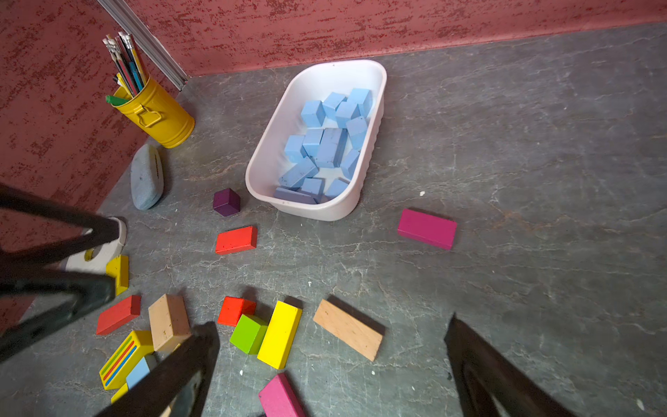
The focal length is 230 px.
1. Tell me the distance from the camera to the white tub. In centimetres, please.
38.7 centimeters.
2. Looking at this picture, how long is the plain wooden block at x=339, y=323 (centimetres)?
7.3 centimeters.
